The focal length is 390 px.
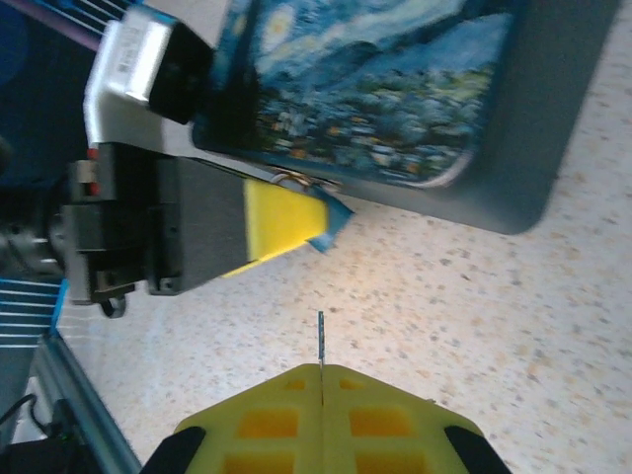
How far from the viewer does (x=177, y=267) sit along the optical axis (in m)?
0.174

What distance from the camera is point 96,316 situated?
494 millimetres

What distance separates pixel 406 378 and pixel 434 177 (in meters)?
0.111

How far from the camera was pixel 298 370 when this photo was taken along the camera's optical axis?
3.40 inches

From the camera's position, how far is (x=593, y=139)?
0.145 meters

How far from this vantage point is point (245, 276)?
283mm

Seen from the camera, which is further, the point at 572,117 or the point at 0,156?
the point at 0,156

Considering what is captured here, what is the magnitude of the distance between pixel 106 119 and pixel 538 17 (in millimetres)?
171

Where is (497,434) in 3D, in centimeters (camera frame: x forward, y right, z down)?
(14.8, 7.0, 7.5)

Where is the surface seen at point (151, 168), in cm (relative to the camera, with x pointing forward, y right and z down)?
(17.3, -7.5, -3.3)

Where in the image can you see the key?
(320, 340)

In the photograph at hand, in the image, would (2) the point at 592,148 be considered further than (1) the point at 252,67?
No

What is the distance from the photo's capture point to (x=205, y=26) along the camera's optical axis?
429mm

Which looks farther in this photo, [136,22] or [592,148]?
[136,22]

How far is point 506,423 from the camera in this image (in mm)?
147

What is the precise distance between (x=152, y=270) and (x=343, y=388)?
5.00 inches

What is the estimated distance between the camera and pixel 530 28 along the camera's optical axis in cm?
10.0

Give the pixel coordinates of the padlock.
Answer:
(331, 224)

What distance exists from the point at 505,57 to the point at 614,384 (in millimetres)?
111
